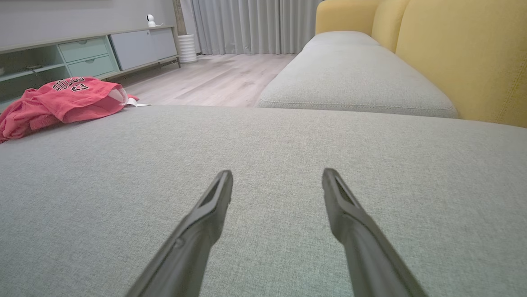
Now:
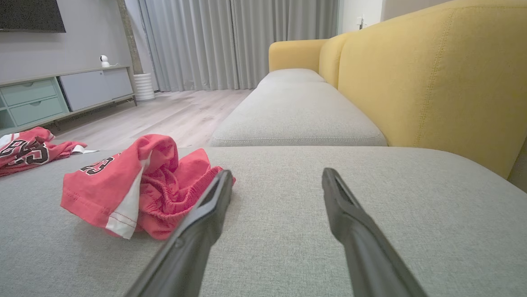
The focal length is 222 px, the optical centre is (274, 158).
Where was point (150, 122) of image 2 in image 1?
[193, 85]
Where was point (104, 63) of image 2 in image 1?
[150, 23]
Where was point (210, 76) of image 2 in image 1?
[252, 39]
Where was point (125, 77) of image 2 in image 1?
[170, 38]
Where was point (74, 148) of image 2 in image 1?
[128, 101]
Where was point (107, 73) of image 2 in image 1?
[153, 32]
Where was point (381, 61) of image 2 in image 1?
[463, 18]
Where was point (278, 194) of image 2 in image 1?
[345, 161]
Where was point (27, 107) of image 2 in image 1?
[83, 64]
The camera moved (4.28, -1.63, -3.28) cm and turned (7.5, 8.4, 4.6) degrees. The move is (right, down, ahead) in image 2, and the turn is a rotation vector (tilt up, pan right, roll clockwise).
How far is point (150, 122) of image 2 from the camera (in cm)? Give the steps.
In image 1: (193, 85)
Lens distortion: small
Without the rotation = (193, 85) rotated by (-7.5, -8.4, -4.6) degrees = (152, 120)
Parallax in x = 152 − 150 = 2 px, too small to triangulate
Depth ≈ 213.3 cm
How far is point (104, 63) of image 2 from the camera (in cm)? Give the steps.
In image 1: (150, 23)
Lens distortion: small
Without the rotation = (150, 23) rotated by (-7.5, -8.4, -4.6) degrees = (104, 61)
Parallax in y = 61 − 63 = -2 px, too small to triangulate
Depth ≈ 253.2 cm
